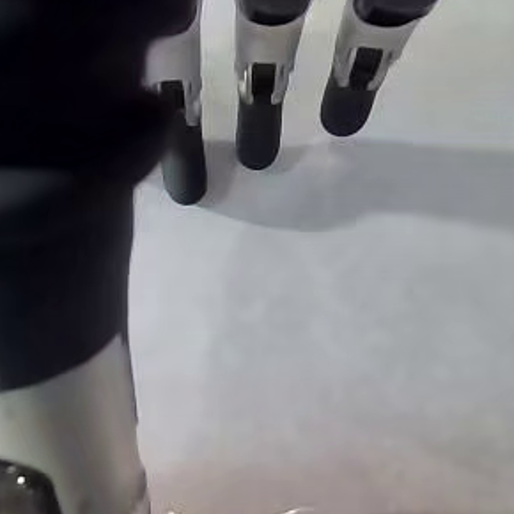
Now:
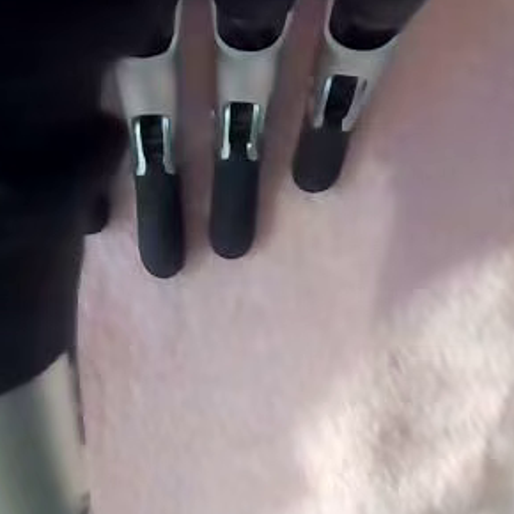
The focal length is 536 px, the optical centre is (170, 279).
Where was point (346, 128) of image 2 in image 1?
moved
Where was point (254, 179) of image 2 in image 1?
moved
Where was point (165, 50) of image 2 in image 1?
on the gripper
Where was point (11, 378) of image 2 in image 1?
on the gripper
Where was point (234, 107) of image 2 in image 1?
moved
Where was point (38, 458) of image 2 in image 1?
on the gripper
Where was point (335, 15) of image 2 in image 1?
on the gripper
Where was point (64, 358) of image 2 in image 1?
on the gripper
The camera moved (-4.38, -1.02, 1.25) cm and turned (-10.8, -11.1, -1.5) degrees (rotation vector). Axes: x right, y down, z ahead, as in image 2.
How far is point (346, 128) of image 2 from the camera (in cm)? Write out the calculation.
Match in image 1: it moved, so can't triangulate
Depth by eye ~ 13.3 cm
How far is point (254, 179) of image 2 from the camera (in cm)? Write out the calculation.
Match in image 1: it moved, so can't triangulate
Depth by eye ~ 14.2 cm
